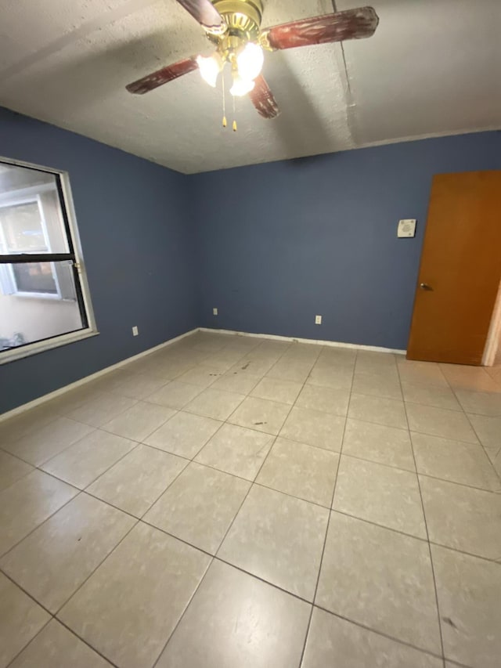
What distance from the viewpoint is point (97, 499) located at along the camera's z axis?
1456mm

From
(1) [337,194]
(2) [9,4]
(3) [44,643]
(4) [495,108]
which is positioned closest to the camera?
(3) [44,643]

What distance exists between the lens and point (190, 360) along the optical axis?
10.8ft

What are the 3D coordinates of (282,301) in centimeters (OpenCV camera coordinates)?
(45, -47, 379)

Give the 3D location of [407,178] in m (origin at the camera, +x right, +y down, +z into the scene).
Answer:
(1.70, -1.69, 2.88)

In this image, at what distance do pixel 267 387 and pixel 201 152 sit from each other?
2.70m

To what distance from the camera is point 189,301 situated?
421cm

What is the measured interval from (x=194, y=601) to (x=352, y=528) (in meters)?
0.76

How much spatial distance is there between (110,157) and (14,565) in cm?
333

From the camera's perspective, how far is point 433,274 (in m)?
2.85

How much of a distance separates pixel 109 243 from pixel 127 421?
6.39 feet

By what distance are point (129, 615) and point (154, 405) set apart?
1.47 m

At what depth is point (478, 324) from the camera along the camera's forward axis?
111 inches

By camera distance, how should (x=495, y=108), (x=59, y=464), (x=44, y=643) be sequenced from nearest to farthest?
(x=44, y=643) → (x=59, y=464) → (x=495, y=108)

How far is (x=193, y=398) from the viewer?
2443 millimetres

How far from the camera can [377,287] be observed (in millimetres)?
3258

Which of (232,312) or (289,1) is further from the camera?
(232,312)

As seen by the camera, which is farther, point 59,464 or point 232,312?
point 232,312

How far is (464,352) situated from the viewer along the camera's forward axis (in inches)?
116

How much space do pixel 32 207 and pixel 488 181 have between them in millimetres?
4752

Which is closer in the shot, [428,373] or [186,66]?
[186,66]

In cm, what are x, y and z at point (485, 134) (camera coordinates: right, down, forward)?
(225, -191, 254)

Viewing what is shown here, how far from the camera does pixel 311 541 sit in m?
1.22
